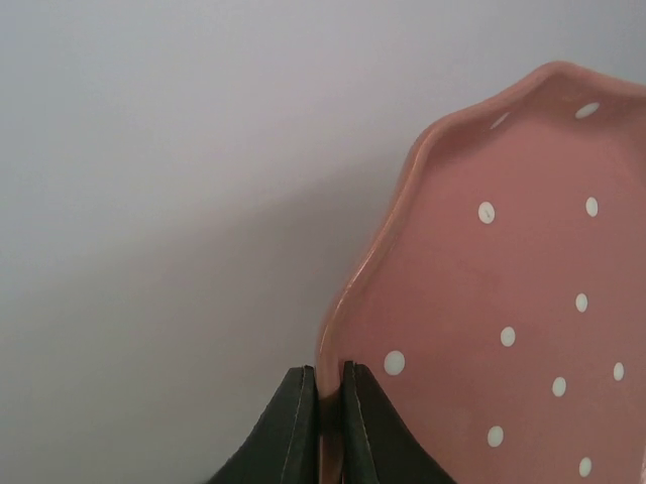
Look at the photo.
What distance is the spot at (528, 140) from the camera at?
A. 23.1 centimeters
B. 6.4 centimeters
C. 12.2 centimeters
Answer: C
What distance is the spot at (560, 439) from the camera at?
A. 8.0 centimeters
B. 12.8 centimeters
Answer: B
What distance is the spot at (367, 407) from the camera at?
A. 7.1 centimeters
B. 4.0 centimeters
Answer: A
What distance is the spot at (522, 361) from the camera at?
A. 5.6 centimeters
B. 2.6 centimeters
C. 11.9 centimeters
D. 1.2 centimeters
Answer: C
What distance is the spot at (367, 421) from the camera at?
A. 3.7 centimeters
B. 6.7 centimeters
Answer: B
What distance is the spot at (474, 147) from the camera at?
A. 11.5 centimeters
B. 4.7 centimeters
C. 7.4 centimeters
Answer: A
